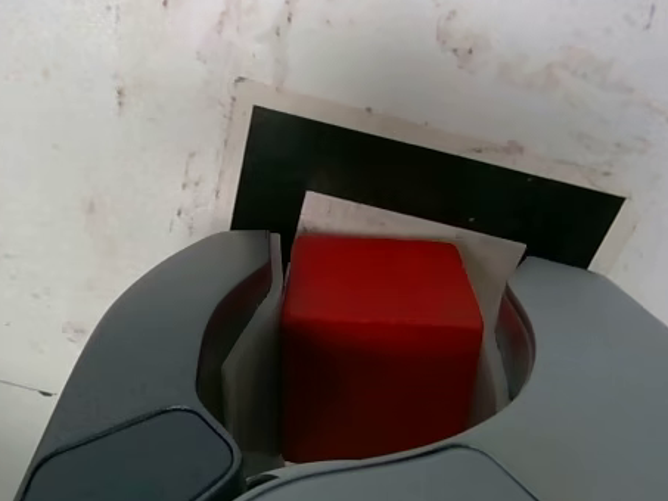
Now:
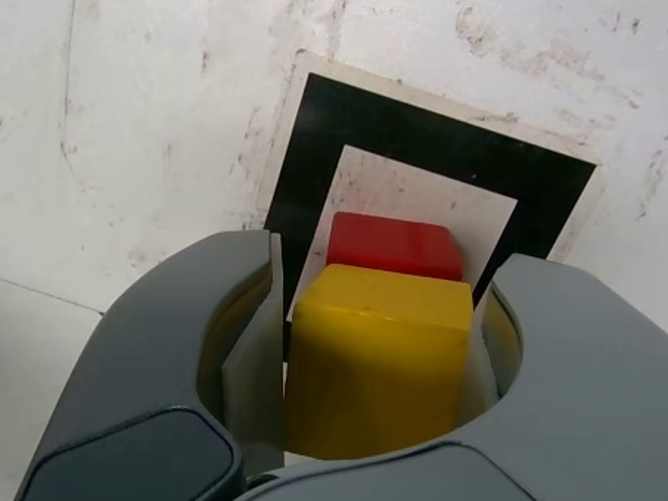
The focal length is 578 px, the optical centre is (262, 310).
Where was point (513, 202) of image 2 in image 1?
[522, 247]
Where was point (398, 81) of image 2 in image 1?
[367, 110]
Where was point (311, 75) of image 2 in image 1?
[257, 109]
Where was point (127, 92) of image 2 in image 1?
[31, 142]
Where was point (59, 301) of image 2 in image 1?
out of view
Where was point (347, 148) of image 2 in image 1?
[310, 194]
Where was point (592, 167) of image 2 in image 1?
[620, 201]
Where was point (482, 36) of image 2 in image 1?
[472, 46]
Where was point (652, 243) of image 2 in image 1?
out of view
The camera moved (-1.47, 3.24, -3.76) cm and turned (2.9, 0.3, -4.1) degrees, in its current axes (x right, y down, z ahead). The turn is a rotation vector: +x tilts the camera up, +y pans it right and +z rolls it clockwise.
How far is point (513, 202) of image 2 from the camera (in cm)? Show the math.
Match in image 1: (522, 247)
Lens distortion: small
Corrected for the turn = (522, 247) rotated by (-2.9, -0.3, 4.1) degrees = (520, 295)
Parallax in y = 295 - 202 = 93 px
Pixels from centre = 295 - 310 = -15 px
Depth = (focal length * move down - pixels from centre * move ahead) / parallax = (578 * 3.24 - (-15) * (-3.76)) / 93 = (1872.72 - 56.4) / 93 = 1816.32 / 93 = 19.5 cm
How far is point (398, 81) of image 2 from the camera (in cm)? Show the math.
Match in image 1: (367, 110)
Lens distortion: small
Corrected for the turn = (367, 110) rotated by (-2.9, -0.3, 4.1) degrees = (375, 150)
Parallax in y = 150 - 81 = 69 px
Pixels from centre = 150 - 310 = -160 px
Depth = (focal length * move down - pixels from centre * move ahead) / parallax = (578 * 3.24 - (-160) * (-3.76)) / 69 = (1872.72 - 601.6) / 69 = 1271.12 / 69 = 18.4 cm
